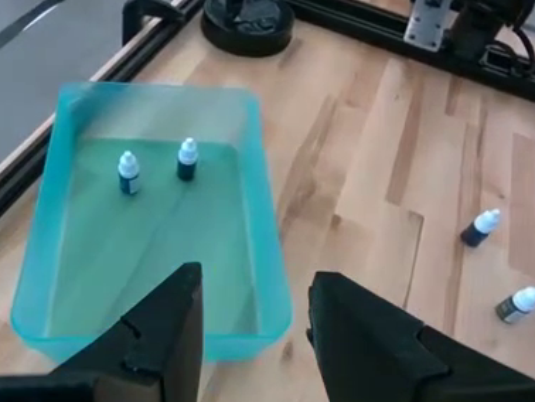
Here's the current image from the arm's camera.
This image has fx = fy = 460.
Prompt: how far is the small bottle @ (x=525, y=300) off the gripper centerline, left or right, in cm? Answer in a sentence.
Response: The side-to-side move that centers the gripper on the small bottle @ (x=525, y=300) is 24.6 cm to the right.

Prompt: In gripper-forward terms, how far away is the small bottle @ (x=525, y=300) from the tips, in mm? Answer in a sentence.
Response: For the fingertips to be even with the small bottle @ (x=525, y=300), the arm must advance 236 mm.

